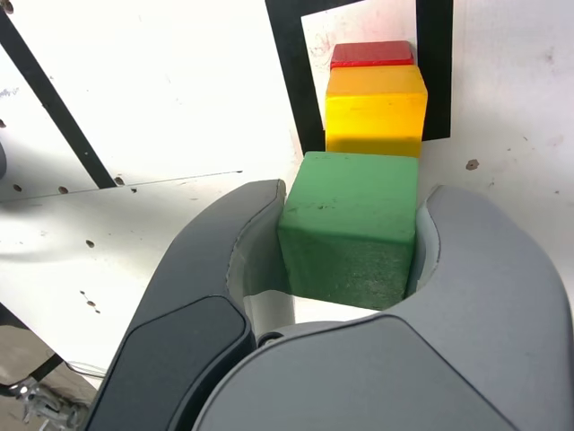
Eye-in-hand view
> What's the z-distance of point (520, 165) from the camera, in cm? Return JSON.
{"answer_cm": 22.7}
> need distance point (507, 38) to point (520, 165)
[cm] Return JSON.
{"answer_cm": 8.3}
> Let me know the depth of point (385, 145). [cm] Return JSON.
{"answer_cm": 15.0}
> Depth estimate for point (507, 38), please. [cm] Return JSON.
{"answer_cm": 18.5}
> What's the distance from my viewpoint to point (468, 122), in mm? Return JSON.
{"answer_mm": 216}
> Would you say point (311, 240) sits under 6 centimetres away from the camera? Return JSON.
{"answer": false}
